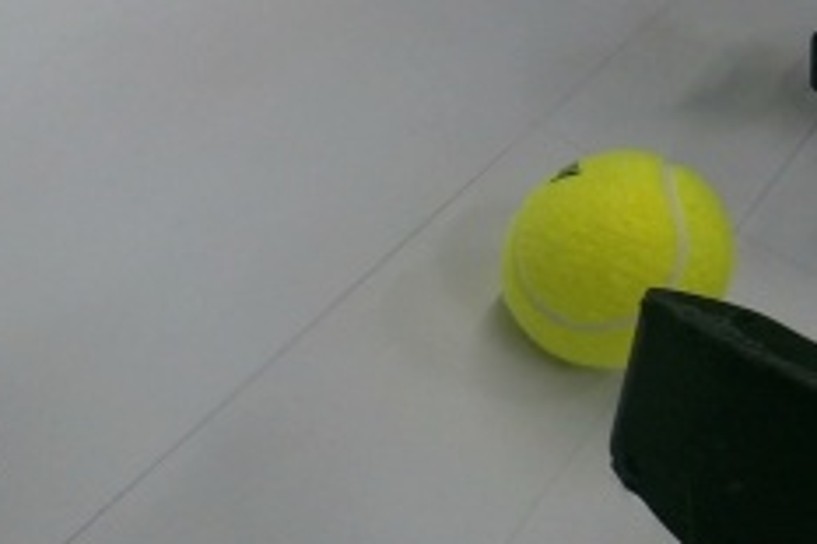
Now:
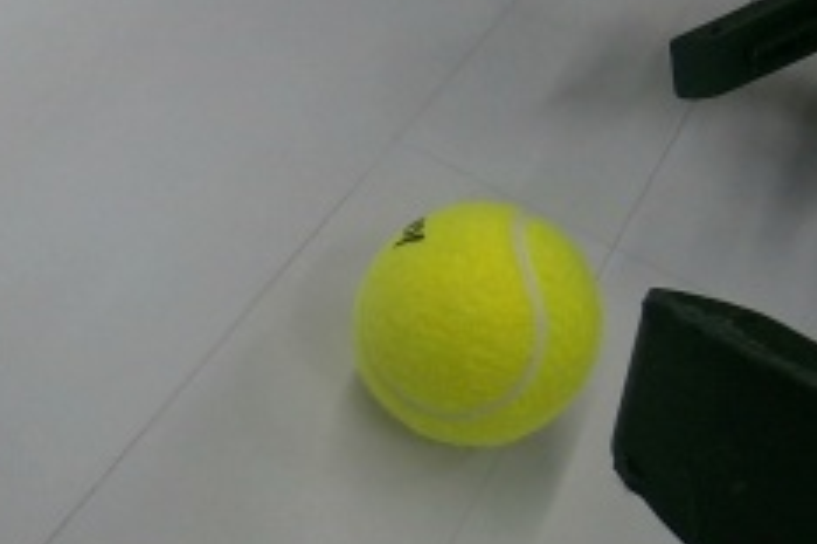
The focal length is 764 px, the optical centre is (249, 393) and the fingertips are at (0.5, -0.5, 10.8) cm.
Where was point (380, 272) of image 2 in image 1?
[536, 201]
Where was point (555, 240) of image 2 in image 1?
[700, 182]
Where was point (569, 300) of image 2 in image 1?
[710, 229]
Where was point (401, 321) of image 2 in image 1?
[555, 238]
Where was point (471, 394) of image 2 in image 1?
[613, 306]
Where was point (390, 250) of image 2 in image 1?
[546, 186]
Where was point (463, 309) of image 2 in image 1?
[614, 228]
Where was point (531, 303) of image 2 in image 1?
[676, 227]
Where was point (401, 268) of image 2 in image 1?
[557, 196]
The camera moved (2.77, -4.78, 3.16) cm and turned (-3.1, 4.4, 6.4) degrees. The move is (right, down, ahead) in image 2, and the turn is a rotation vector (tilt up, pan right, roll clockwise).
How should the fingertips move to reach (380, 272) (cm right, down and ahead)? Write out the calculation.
In image 1: (536, 201)
Lens distortion: small
With the camera's turn undone = (536, 201) rotated by (3.1, -4.4, -6.4) degrees = (450, 134)
Parallax in y = 134 − 272 = -138 px
Pixels from centre = 134 − 393 = -259 px
Depth = (focal length × move down − pixels from centre × move ahead) / parallax = (764 × (-4.78) − (-259) × 3.16) / (-138) = (-3651.92 − (-818.44)) / (-138) = -2833.48 / (-138) = 20.5 cm
Right of the camera = (x − centre x) × depth / focal length = (380 − 249) × 20.5 / 764 = 3.5 cm
Down from the camera = (y − centre y) × depth / focal length = (272 − 393) × 20.5 / 764 = -3.2 cm
From the fingertips = (right, down, depth) − fingertips = (3.5, -3.2, 20.5) − (0.5, -0.5, 10.8) = (3.0, -2.7, 9.7) cm
Between the fingers? no
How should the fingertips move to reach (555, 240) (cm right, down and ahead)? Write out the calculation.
In image 1: (700, 182)
Lens distortion: small
With the camera's turn undone = (700, 182) rotated by (3.1, -4.4, -6.4) degrees = (604, 101)
Parallax in y = 101 − 240 = -139 px
Pixels from centre = 101 − 393 = -292 px
Depth = (focal length × move down − pixels from centre × move ahead) / parallax = (764 × (-4.78) − (-292) × 3.16) / (-139) = (-3651.92 − (-922.72)) / (-139) = -2729.2 / (-139) = 19.6 cm
Right of the camera = (x − centre x) × depth / focal length = (555 − 249) × 19.6 / 764 = 7.9 cm
Down from the camera = (y − centre y) × depth / focal length = (240 − 393) × 19.6 / 764 = -3.9 cm
From the fingertips = (right, down, depth) − fingertips = (7.9, -3.9, 19.6) − (0.5, -0.5, 10.8) = (7.4, -3.4, 8.8) cm
Between the fingers? no
